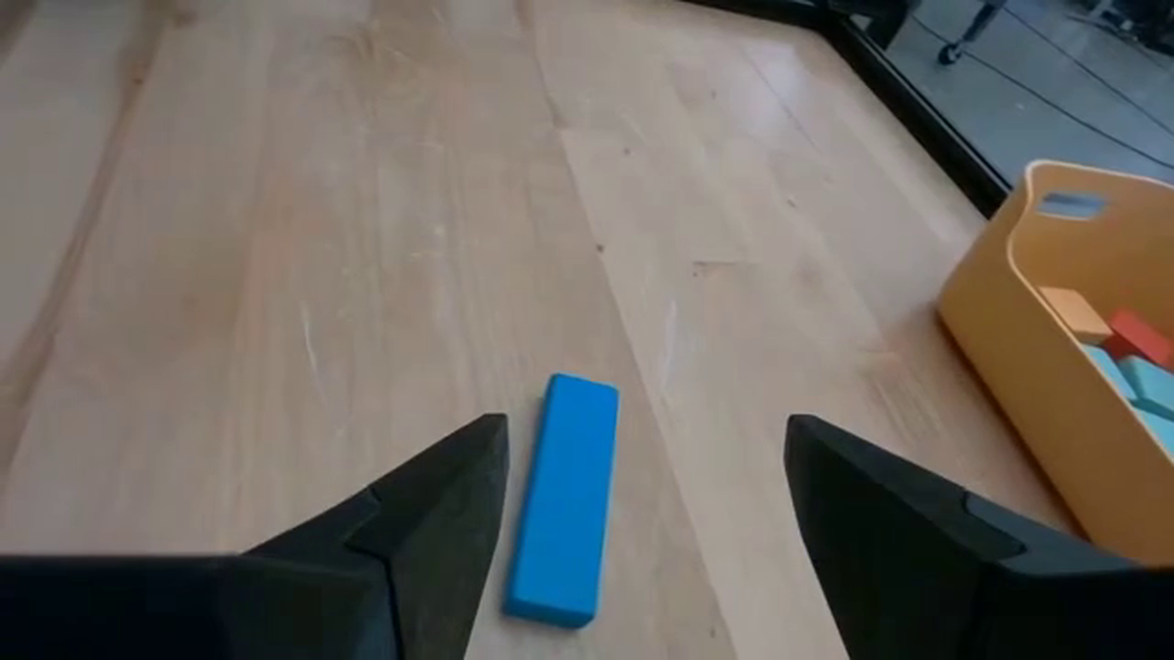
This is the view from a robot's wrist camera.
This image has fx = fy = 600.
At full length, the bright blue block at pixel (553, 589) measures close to 0.076 m.
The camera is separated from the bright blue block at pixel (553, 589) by 0.161 m.
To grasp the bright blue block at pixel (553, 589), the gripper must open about 0.024 m.
